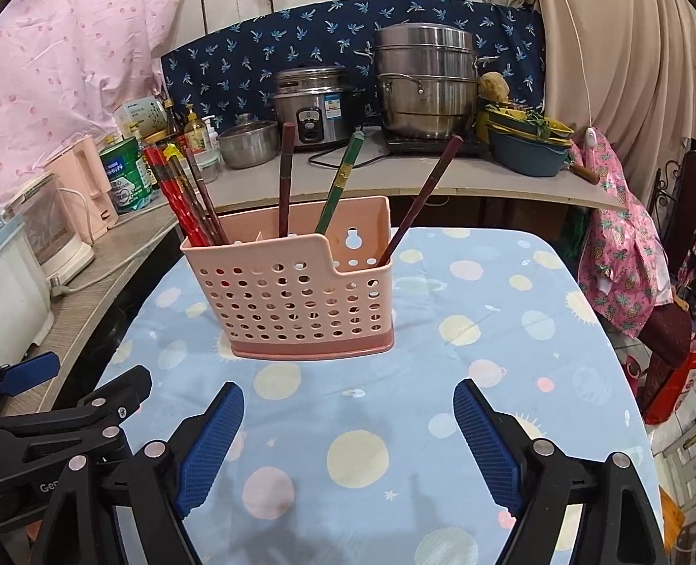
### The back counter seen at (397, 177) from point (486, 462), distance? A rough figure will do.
roughly 24 in

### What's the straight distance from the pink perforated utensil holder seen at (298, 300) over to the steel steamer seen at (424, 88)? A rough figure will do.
roughly 25 in

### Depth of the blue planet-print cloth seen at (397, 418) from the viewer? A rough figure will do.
roughly 10 in

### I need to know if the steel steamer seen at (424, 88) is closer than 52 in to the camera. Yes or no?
yes

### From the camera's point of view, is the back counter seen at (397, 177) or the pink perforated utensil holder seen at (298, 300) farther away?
the back counter

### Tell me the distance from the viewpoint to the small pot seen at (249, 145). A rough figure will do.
roughly 30 in

